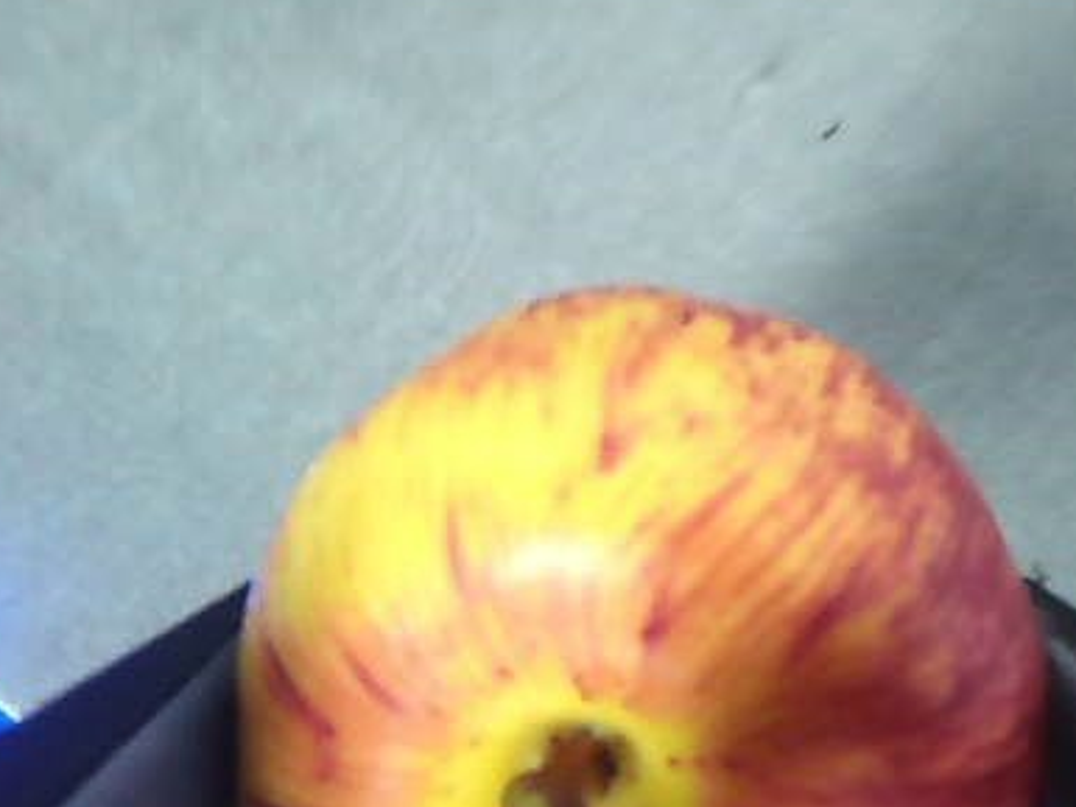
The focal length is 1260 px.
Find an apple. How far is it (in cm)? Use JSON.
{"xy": [641, 624], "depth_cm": 8.9}
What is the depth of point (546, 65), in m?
0.343
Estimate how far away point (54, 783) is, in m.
0.086
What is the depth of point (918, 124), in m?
0.359
